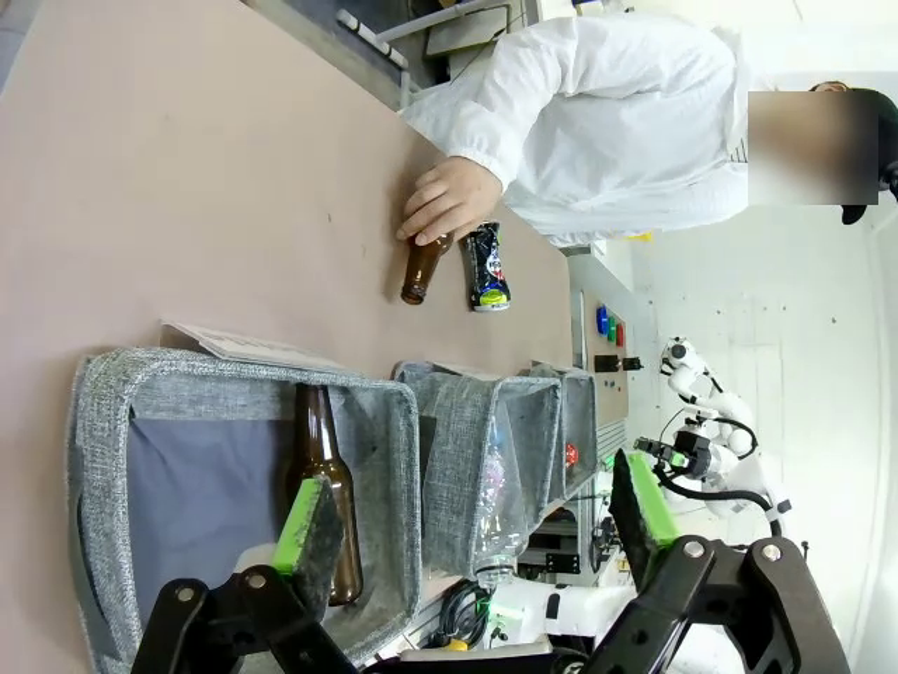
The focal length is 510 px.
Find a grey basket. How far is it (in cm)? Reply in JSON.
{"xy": [456, 403], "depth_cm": 50.4}
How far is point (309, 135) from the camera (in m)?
0.445
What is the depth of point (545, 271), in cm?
106.2
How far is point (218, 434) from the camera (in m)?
0.337
